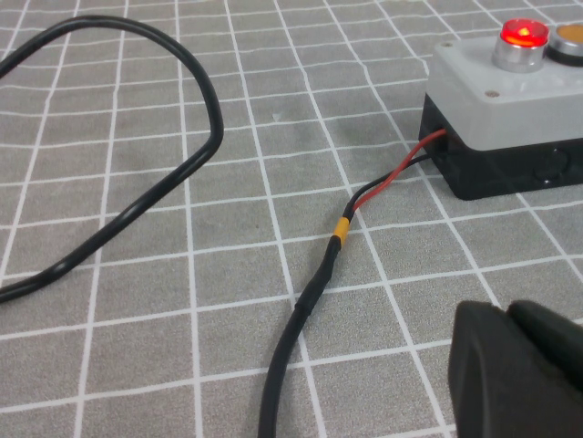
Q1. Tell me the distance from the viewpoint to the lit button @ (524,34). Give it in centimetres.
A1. 29.2 centimetres.

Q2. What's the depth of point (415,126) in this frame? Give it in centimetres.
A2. 38.3 centimetres.

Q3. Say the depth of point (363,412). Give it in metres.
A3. 0.230 metres.

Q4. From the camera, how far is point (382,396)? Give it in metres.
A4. 0.235 metres.

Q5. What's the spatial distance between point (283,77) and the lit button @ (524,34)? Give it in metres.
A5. 0.194 metres.

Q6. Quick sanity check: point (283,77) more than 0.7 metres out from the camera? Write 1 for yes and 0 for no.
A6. 0

